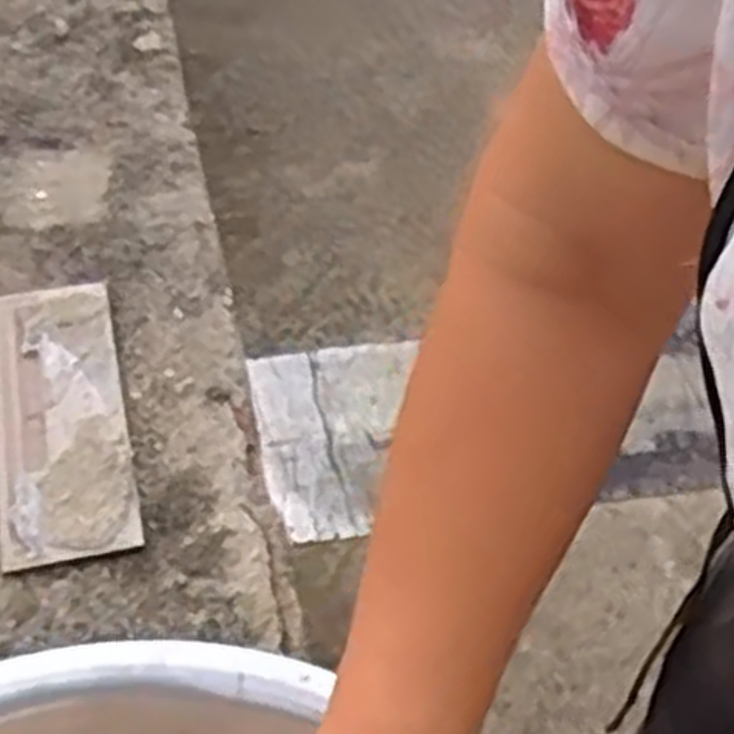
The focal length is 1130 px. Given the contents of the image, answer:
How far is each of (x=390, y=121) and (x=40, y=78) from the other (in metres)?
1.180

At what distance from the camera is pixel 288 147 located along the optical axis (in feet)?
6.636

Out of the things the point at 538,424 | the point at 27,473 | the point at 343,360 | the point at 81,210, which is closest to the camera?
the point at 538,424

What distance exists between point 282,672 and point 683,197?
0.255m

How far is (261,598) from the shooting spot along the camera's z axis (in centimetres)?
62.6

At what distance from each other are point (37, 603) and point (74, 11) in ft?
2.178

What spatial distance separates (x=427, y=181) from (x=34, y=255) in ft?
3.925

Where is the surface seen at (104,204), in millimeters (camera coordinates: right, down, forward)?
(-202, -125, 874)

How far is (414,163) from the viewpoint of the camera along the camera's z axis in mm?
1989

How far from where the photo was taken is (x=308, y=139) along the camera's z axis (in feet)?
6.717

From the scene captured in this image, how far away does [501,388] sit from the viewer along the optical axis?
361 millimetres

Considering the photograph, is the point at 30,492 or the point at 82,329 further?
the point at 82,329

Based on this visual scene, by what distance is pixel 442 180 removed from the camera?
1.945 metres

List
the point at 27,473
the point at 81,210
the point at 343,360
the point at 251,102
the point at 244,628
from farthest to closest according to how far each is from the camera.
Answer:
the point at 251,102, the point at 343,360, the point at 81,210, the point at 27,473, the point at 244,628

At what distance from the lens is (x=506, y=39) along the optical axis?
230.0cm

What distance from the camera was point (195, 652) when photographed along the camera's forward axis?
1.560ft

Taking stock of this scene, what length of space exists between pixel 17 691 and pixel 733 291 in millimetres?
354

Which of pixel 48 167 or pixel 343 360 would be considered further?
pixel 343 360

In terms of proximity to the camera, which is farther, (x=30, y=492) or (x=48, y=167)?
(x=48, y=167)

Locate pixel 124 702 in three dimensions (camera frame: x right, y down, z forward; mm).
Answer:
(-103, 142, 477)

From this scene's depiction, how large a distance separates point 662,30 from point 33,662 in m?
0.352

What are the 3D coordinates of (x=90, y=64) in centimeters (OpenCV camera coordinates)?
(-24.8, -27.2, 102.0)

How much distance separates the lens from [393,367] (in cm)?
161.2
